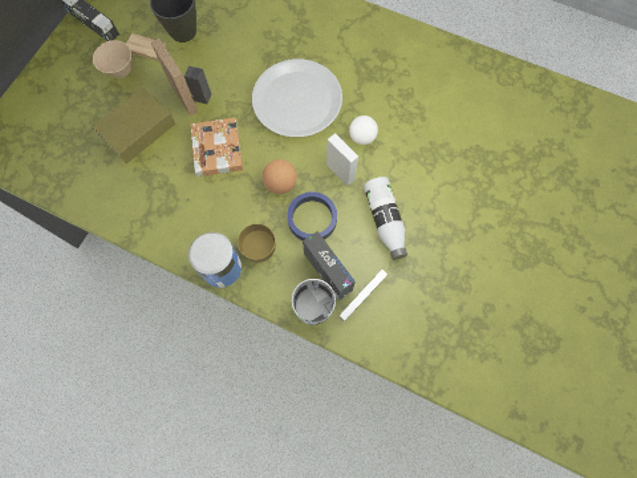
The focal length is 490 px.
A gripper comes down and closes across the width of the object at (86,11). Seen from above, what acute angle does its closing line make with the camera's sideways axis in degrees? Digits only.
52
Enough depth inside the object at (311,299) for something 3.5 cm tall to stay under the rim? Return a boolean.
True
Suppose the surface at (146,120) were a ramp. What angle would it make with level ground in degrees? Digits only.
1
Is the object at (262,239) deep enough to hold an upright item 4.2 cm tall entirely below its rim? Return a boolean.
False
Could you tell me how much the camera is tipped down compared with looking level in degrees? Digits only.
72
